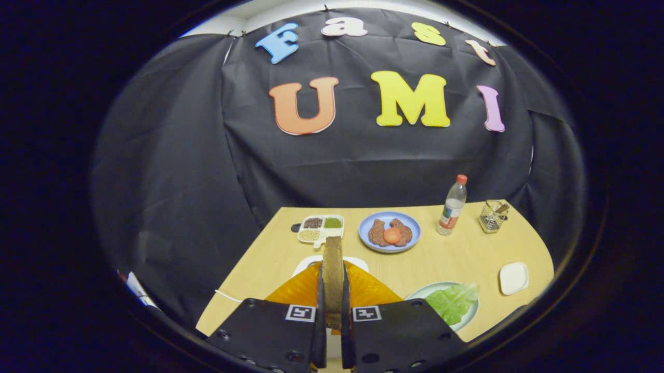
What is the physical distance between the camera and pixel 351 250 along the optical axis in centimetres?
48.6

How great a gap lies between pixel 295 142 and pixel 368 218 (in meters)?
0.49

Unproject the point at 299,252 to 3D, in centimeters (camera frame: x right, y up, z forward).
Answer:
(-12.0, -23.0, 49.3)

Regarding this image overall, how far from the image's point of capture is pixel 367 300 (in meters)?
0.08

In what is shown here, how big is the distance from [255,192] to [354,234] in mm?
585

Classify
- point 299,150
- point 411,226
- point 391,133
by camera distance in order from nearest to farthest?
point 411,226 < point 391,133 < point 299,150

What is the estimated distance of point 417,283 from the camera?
324 mm

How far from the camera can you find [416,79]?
0.52 metres

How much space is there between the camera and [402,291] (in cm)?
31.2

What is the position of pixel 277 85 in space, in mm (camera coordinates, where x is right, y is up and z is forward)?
(-279, 563, 597)

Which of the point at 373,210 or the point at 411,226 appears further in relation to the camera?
the point at 373,210

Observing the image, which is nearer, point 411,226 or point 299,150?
point 411,226

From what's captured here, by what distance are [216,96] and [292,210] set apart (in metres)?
0.78

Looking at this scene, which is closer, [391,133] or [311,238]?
[311,238]

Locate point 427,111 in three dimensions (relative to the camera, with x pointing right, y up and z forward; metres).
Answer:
(0.406, 0.409, 0.589)

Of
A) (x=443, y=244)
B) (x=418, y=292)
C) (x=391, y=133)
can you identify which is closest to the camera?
(x=418, y=292)

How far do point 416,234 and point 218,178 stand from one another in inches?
33.49

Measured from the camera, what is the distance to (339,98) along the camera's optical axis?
627 millimetres

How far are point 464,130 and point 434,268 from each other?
71.1 cm

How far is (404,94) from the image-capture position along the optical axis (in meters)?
0.57

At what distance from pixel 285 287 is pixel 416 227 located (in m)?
0.52

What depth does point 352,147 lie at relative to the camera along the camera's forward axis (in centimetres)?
71.6

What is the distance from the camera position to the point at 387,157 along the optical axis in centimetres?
71.4
